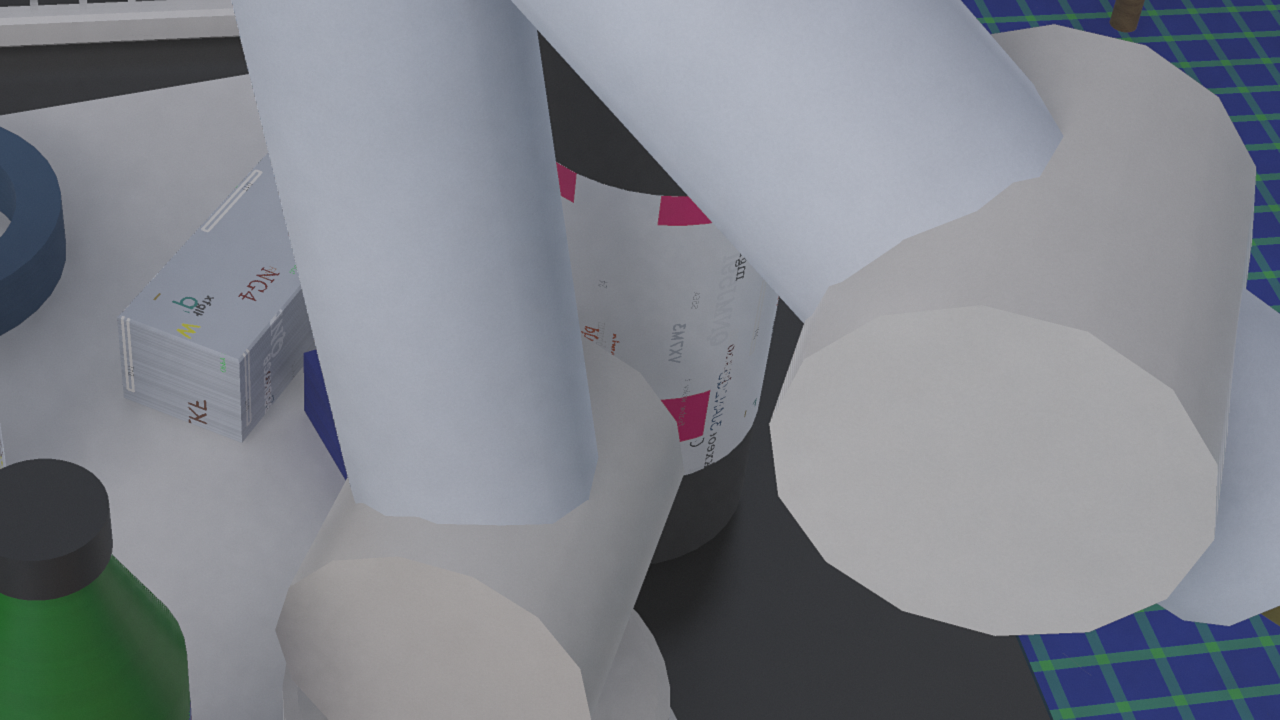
Which of pixel (1121, 406) and pixel (498, 69) is the camera farther from?
1) pixel (498, 69) 2) pixel (1121, 406)

1

If you measured from the camera, how much farther would pixel (148, 572) be than pixel (131, 590)?
1) 116 mm 2) 195 mm

2

What depth would a depth sensor at the camera report for pixel (435, 295)?
1) 1097 mm 2) 509 mm

2

Give the depth of pixel (159, 667) relative to the camera.
1) 783 mm 2) 516 mm 3) 224 mm 4) 340 mm

2

distance camera pixel (537, 55)
1) 504 mm 2) 1035 mm

1

Say how far pixel (435, 295) is from pixel (1121, 406).
1) 172 mm 2) 262 mm 3) 401 mm

1

